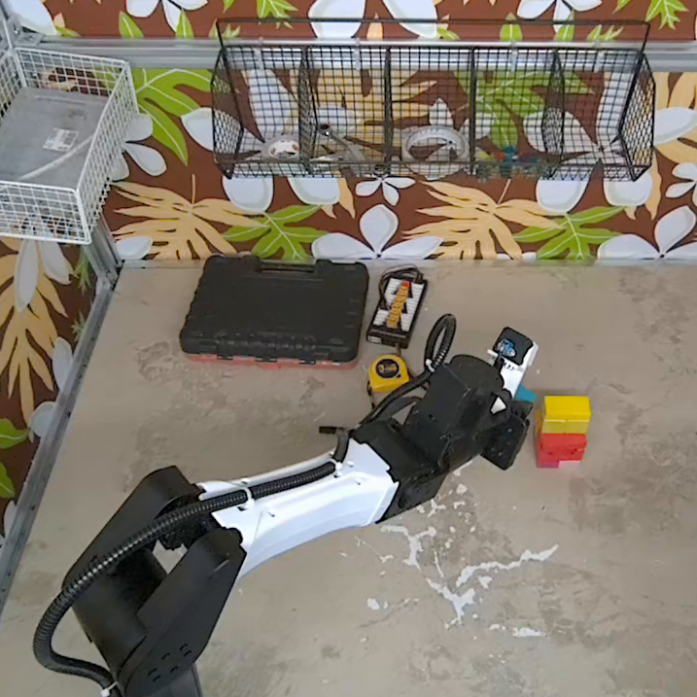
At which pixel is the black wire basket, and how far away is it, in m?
(364, 97), 1.006 m
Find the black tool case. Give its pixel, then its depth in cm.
(254, 311), 110.5 cm
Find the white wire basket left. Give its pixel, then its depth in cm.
(28, 142), 86.9 cm
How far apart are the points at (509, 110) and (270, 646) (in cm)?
77.5
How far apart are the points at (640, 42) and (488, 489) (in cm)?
62.1
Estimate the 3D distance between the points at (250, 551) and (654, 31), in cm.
81.2
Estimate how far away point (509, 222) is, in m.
1.201
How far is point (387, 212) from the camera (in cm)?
118.8
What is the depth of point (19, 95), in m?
0.934
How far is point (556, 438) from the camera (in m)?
0.953
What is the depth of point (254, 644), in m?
0.840
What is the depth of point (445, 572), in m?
0.894
